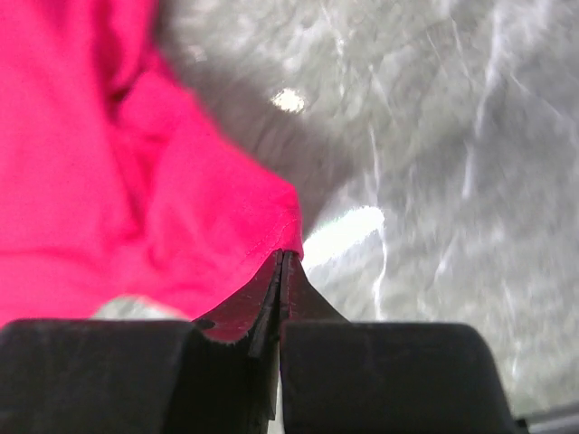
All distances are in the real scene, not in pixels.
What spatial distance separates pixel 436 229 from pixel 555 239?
0.054 meters

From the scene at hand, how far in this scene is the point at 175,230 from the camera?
22.0cm

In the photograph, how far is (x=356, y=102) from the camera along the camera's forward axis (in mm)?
172

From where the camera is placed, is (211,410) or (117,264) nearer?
(211,410)

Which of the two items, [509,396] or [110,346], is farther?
[509,396]

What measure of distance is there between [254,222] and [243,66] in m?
0.085

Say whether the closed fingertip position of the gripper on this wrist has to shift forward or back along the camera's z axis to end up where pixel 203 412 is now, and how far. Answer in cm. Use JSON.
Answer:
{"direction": "back", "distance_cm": 10.9}

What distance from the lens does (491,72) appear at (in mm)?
152

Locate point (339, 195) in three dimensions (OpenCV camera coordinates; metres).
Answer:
(0.023, -0.011, 0.193)

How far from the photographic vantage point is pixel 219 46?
0.596 feet

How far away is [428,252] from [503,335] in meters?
0.065

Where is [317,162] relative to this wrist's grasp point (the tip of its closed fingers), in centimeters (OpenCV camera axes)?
(1.6, -4.7, 4.0)

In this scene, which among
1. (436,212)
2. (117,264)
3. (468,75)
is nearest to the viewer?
(468,75)

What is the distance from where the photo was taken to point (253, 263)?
21.5cm

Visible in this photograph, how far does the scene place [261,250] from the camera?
210 mm

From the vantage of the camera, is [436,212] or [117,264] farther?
[117,264]

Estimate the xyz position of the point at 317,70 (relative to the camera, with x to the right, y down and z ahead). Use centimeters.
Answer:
(1.0, -7.0, 17.2)

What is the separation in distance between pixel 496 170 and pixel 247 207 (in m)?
0.130

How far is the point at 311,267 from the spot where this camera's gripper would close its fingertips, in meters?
0.069

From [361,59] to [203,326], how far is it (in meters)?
0.142

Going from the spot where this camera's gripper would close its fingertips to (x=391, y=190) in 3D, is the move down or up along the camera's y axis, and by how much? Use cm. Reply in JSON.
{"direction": "up", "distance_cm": 3.1}

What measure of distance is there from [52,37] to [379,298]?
23.3cm

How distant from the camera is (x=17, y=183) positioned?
0.259 metres

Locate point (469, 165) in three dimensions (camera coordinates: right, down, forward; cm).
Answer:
(8.2, -2.3, 16.8)

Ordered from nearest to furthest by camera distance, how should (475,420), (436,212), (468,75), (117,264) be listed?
(475,420), (468,75), (436,212), (117,264)

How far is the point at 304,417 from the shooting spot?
2.9cm

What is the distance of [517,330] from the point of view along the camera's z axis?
192mm
